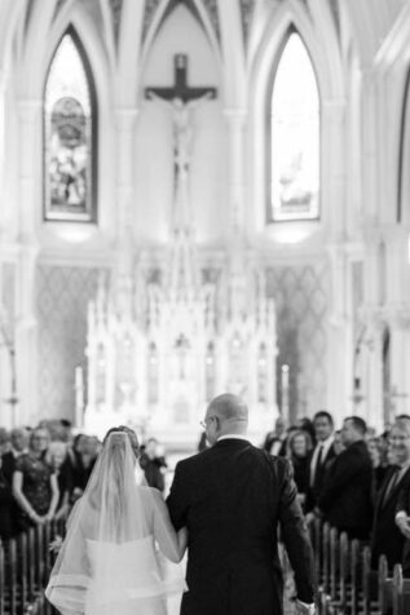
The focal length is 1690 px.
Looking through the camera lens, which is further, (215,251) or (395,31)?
(215,251)

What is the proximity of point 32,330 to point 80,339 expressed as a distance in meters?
2.70

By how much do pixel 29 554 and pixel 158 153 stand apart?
20322mm

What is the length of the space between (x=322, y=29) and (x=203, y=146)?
17.4ft

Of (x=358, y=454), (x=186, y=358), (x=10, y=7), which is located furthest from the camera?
(x=186, y=358)

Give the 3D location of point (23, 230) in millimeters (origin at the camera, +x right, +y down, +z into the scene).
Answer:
(-3146, -1338, 29386)

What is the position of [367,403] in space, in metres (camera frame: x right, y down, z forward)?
(2.48, 1.47, 25.81)

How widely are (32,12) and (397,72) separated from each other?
8.90m

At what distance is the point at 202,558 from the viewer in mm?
7253

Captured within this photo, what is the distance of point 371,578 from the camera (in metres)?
11.4

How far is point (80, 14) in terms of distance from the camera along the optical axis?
31.8 meters

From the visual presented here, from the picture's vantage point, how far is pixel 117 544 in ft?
23.3

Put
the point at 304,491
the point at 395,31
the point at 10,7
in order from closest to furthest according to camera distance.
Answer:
1. the point at 304,491
2. the point at 395,31
3. the point at 10,7

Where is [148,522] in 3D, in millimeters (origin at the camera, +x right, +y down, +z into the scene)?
(-243, 918, 7235)

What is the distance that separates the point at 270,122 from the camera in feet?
107

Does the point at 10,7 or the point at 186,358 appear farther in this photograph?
the point at 186,358

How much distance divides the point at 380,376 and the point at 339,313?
10.4 feet

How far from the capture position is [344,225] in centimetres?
2934

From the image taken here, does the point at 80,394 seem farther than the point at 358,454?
Yes

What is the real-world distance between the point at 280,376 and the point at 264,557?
24.1 m

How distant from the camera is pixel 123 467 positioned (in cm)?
715

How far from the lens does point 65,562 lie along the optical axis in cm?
716

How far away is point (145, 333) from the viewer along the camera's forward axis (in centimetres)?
3056
